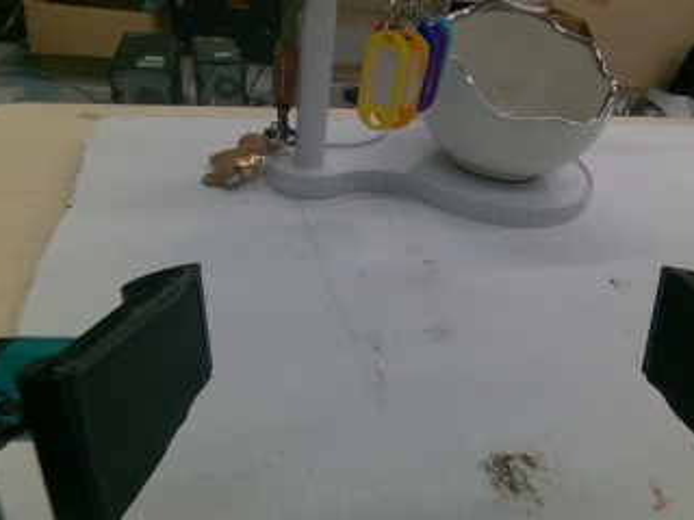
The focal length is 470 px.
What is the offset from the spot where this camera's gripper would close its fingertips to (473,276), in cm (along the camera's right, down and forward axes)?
(5.3, 0.3, 14.8)

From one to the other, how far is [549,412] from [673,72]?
3.240 meters

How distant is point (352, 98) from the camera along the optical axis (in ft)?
7.577

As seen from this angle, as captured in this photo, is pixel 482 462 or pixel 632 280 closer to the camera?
pixel 482 462

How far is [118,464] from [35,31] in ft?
8.226

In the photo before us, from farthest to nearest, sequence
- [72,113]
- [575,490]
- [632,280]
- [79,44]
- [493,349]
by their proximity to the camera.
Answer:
1. [79,44]
2. [72,113]
3. [632,280]
4. [493,349]
5. [575,490]

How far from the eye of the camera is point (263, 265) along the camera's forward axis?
0.249 metres

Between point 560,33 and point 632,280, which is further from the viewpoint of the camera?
point 560,33

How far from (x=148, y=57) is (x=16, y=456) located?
1522mm

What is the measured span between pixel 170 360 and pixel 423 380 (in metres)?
0.140

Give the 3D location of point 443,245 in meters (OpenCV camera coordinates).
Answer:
(0.059, -0.009, 0.281)

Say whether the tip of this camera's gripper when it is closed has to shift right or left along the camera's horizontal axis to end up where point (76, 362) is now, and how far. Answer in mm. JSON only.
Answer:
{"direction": "left", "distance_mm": 50}

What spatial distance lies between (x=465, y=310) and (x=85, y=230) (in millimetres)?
204

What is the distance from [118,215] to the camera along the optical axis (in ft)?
0.888

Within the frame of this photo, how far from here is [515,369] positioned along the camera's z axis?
8.21 inches

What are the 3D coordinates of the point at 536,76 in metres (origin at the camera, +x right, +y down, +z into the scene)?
(0.149, -0.144, 0.357)

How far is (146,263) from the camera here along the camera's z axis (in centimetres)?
24.1

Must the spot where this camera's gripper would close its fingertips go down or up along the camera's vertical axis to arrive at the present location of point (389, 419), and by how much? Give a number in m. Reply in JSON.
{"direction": "down", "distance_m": 0.056}

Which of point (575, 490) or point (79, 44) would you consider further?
point (79, 44)

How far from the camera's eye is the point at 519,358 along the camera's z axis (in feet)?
0.703

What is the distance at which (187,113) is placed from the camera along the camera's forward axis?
0.446 metres

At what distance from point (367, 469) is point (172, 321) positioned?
0.113 m

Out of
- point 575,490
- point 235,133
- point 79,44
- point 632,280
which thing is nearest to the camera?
point 575,490

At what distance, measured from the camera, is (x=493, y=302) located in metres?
0.244

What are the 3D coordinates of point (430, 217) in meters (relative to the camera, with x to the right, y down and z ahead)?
(0.055, -0.028, 0.306)

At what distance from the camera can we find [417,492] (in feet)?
0.524

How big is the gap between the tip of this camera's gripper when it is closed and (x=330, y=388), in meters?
0.095
